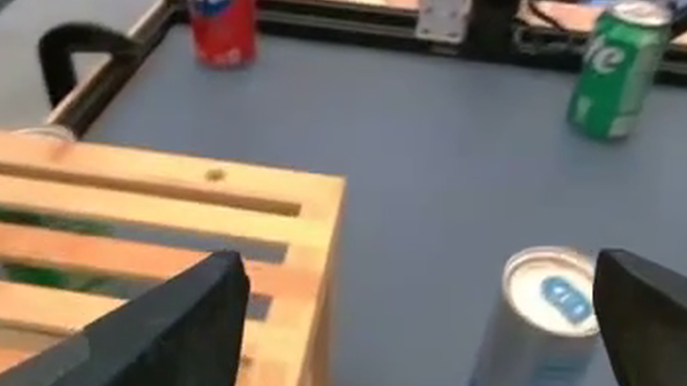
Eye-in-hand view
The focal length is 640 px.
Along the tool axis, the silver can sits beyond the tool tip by 5.8 inches.
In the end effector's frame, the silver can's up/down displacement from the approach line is 4.9 inches down.
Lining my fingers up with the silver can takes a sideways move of 2.5 inches right.
